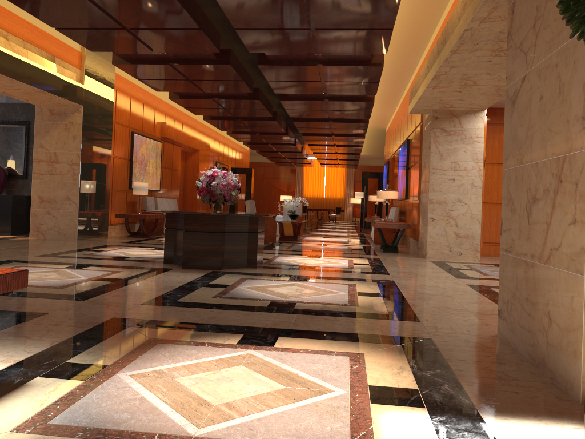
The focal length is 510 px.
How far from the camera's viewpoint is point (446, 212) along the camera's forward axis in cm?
921

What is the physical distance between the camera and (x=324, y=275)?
6.44 m

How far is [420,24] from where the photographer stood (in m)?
9.01

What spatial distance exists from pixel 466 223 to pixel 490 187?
150cm

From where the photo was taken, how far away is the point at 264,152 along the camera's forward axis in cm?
2358

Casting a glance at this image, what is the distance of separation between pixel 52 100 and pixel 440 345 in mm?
9122

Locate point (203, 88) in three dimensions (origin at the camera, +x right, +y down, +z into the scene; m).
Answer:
(-1.89, -2.34, 10.76)

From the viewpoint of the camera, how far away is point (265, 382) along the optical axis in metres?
2.49

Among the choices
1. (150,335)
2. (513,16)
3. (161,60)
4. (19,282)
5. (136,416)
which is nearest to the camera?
(136,416)

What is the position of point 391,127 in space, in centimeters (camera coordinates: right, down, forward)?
(350, -252, 1786)

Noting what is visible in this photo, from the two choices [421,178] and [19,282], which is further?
[421,178]

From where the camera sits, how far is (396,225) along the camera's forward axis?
10.0 meters

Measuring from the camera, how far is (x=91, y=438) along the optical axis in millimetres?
1847

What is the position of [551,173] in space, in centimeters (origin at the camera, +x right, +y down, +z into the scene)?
(144, -14, 280)

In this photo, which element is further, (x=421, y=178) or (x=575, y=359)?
(x=421, y=178)

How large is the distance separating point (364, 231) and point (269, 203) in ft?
52.6

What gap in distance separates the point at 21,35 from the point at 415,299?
7663 millimetres

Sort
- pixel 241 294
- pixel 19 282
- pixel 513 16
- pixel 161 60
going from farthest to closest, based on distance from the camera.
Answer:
pixel 161 60 → pixel 241 294 → pixel 513 16 → pixel 19 282

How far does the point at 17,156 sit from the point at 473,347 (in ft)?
37.0

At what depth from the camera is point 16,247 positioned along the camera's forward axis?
27.5 ft

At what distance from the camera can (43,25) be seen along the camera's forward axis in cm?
907

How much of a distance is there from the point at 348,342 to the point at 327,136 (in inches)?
569

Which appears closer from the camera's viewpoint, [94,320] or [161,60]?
[94,320]
